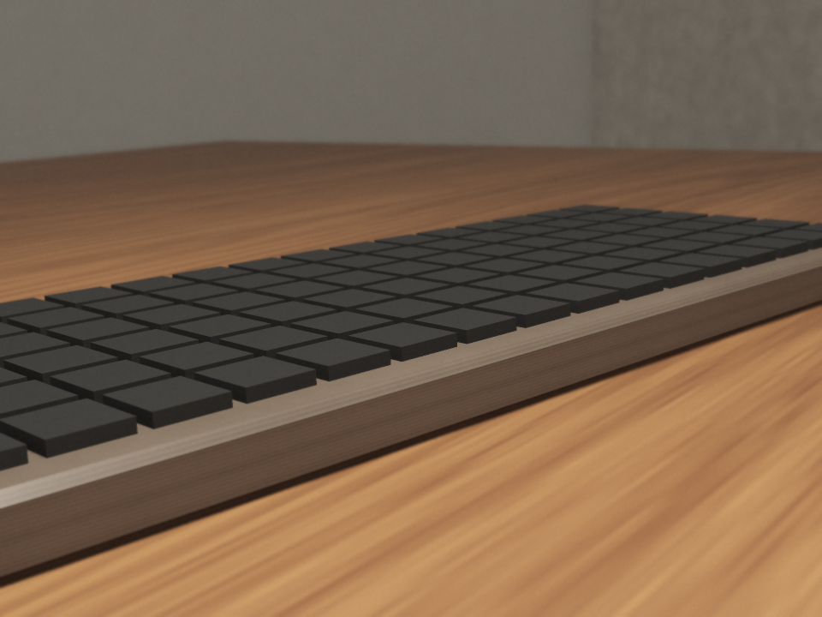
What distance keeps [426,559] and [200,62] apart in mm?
3716

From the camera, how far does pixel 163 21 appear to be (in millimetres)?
3660

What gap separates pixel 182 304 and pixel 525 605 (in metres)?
0.146

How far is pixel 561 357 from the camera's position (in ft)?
0.823

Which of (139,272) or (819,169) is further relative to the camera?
(819,169)

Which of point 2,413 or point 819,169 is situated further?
point 819,169

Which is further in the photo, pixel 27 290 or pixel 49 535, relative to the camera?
pixel 27 290

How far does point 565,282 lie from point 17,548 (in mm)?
166

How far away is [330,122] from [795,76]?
1506 mm

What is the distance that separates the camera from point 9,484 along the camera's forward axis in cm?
16.7

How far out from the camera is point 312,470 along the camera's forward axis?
204mm

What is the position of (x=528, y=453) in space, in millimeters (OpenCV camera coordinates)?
(22, 27, 216)

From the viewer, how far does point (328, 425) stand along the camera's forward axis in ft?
0.675

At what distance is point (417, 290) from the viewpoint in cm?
28.6

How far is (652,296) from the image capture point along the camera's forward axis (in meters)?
0.287

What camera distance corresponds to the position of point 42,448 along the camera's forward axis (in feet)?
0.587

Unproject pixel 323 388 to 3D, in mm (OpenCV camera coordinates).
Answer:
(-16, 15, 213)

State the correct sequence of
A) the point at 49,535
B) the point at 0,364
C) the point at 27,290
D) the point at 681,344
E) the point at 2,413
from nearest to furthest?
the point at 49,535 → the point at 2,413 → the point at 0,364 → the point at 681,344 → the point at 27,290

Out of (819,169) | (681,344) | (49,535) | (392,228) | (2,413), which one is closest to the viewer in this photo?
(49,535)

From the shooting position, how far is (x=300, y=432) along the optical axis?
0.201 meters

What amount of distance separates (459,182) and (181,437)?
1.767 ft

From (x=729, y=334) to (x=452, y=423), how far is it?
10.7 cm

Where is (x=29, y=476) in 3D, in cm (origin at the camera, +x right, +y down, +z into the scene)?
(-5.6, 2.5, 17.1)
